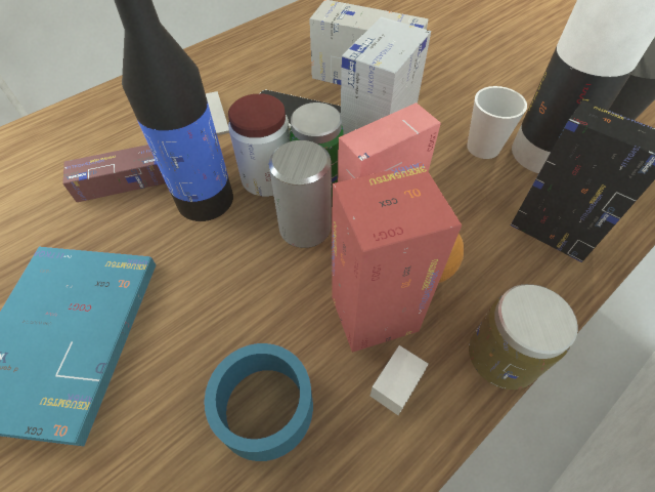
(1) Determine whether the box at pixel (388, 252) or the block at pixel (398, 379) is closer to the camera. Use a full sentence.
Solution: Checking the box at pixel (388, 252) against the block at pixel (398, 379), the one with less depth is the box.
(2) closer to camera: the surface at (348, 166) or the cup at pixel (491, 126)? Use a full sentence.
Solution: Comparing the surface at (348, 166) with the cup at pixel (491, 126), the nearer to the camera is the surface at (348, 166).
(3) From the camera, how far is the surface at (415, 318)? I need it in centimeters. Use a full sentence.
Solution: The range from the camera to the surface at (415, 318) is 43.8cm.
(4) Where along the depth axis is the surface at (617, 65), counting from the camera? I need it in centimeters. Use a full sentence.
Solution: The picture puts the surface at (617, 65) at a depth of 46.8cm.
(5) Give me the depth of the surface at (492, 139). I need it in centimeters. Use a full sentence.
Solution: From the look of it, the surface at (492, 139) is 59.1cm from the camera.
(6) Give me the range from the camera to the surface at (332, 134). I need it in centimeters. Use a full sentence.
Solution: The estimated depth of the surface at (332, 134) from the camera is 49.6cm.
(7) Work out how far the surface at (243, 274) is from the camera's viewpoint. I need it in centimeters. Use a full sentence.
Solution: The distance from the camera to the surface at (243, 274) is 51.8cm.
